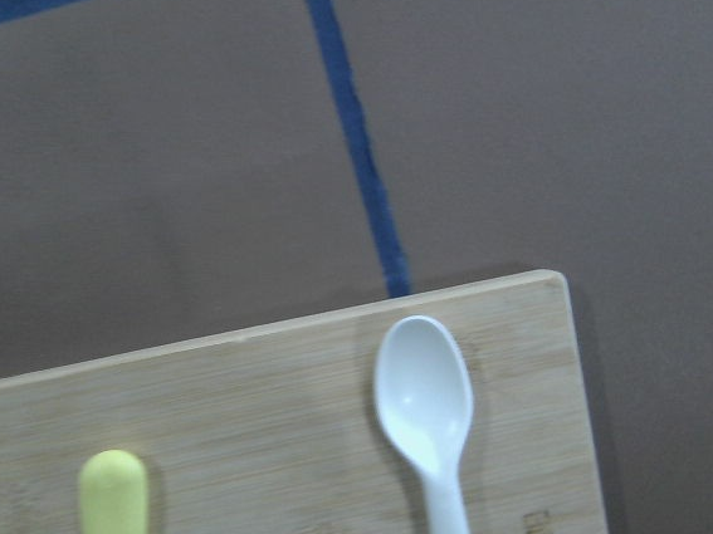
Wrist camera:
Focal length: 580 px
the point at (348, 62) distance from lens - 0.210 meters.
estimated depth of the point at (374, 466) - 0.198 meters.
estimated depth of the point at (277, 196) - 0.210 meters.
